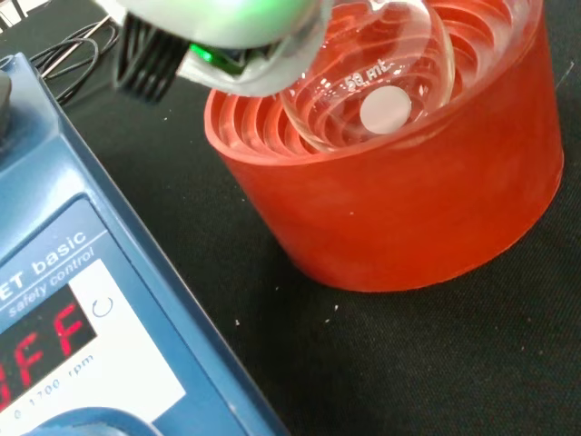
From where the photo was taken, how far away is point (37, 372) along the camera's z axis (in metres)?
0.115

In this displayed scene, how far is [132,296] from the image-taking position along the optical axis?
0.385 ft

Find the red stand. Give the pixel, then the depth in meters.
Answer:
(399, 199), 0.128 meters

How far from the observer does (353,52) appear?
148mm

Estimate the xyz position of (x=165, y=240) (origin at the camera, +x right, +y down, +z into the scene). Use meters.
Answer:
(-0.049, 0.008, 0.212)

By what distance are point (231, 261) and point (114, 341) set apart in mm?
78

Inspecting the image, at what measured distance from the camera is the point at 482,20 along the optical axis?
0.498 feet

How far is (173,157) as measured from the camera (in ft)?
0.836

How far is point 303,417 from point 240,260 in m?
0.064

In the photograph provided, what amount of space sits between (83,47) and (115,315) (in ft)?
1.218

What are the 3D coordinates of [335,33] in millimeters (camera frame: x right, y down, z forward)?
(11, -49, 147)

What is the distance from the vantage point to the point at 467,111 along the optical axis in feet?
0.387

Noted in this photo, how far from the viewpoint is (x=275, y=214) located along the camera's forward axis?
14.8 centimetres

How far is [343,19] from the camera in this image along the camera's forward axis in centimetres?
14.6

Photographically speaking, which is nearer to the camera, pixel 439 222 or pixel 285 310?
pixel 439 222

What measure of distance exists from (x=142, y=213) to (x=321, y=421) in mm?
131

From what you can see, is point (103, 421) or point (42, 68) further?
point (42, 68)
